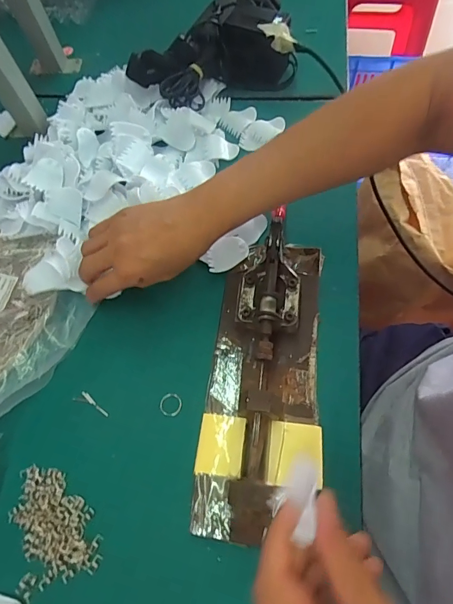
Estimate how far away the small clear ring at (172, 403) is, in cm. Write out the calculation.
Endpoints: (170, 393), (170, 417)
Real size ≈ 2.3 cm
Size in pixels = 417 - 393 = 24 px
Focal length ≈ 390 px
Depth = focal length · real size / size in pixels = 390 · 2.3 / 24 = 37.4 cm
